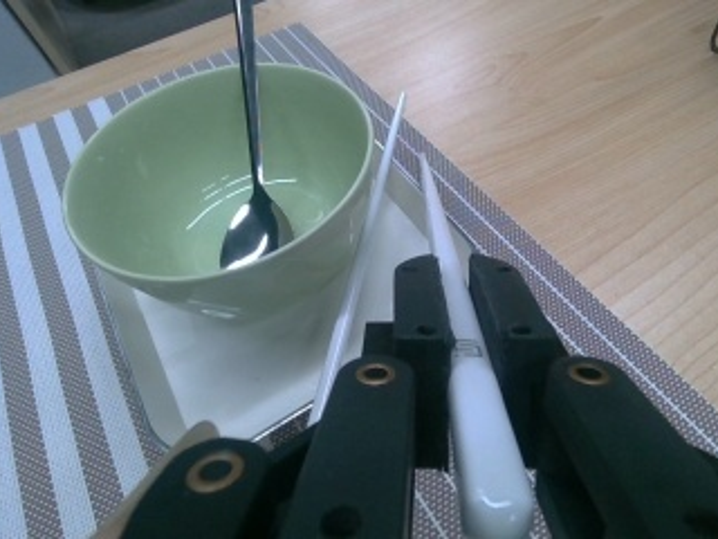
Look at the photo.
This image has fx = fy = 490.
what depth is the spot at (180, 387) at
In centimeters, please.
21.4 cm
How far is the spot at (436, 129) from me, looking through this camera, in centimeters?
29.2 cm
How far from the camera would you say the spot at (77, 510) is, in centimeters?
19.4 cm
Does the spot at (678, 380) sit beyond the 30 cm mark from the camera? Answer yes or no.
no
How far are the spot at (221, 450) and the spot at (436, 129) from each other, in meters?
0.261 m
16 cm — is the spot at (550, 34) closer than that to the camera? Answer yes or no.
no
